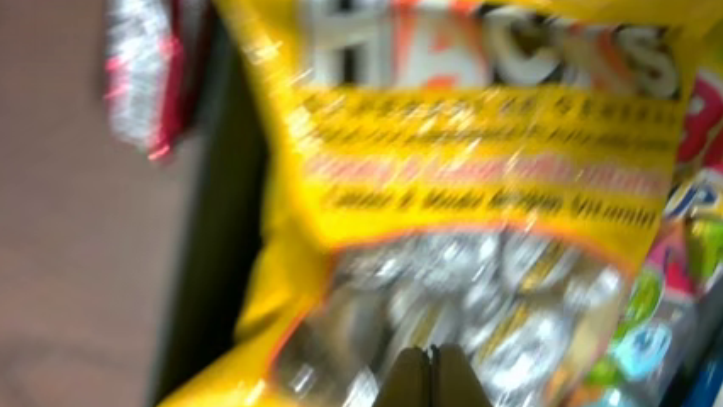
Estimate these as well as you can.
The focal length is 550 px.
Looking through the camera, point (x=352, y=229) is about 13 centimetres away.
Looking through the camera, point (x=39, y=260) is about 25 centimetres away.
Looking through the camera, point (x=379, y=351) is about 13 centimetres away.
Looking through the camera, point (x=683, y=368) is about 16 centimetres away.
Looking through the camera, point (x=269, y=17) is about 10 centimetres away.
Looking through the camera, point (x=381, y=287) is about 13 centimetres away.
